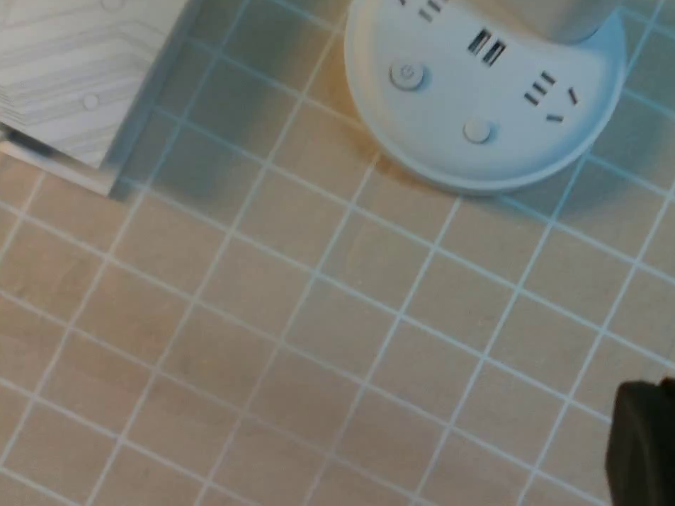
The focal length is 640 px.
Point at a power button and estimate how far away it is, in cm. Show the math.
Location: (406, 71)
Endpoints: (390, 71), (423, 79)
Apparent size = √((423 - 390)² + (79 - 71)²) = 34 px
Actual size ≈ 1.6 cm
Depth = focal length × actual size / apparent size = 640 × 1.6 / 34 = 30.1 cm
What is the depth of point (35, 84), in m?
0.29
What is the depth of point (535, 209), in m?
0.33
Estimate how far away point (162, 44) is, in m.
0.29
